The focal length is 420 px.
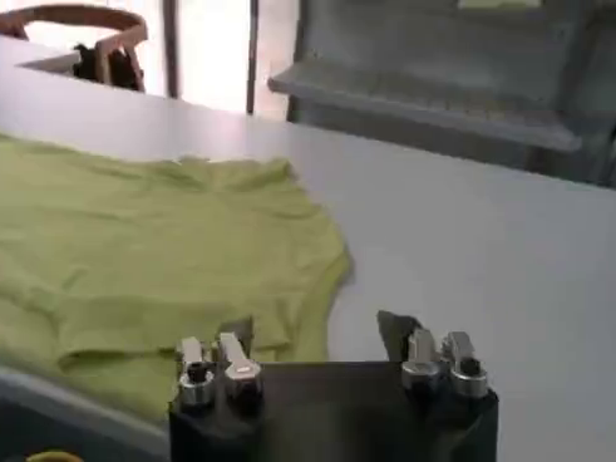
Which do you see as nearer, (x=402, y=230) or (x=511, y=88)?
(x=402, y=230)

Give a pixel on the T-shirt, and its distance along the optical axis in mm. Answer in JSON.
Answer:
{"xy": [117, 251], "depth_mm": 385}

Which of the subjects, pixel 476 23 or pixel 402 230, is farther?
pixel 476 23

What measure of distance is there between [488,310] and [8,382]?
0.38 m

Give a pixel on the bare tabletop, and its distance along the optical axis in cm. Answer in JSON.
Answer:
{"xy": [506, 276], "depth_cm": 42.8}

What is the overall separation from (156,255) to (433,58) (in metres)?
1.35

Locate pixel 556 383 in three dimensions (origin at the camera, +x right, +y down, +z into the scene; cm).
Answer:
(19.2, 11.8, 31.5)

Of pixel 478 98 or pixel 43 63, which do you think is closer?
pixel 43 63

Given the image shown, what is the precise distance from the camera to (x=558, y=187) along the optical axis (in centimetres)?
64.7

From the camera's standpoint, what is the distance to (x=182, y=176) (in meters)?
0.52

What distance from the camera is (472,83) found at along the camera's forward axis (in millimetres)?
1442

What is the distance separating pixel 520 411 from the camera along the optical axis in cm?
29.1

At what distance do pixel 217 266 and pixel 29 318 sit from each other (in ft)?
0.49

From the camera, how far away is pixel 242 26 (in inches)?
70.22

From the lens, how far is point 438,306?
1.231ft

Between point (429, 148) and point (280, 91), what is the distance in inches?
24.92

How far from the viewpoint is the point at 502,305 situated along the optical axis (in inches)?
15.27

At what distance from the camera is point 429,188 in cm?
58.5

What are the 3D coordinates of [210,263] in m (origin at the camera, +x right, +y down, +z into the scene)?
(-0.091, 0.030, 0.387)
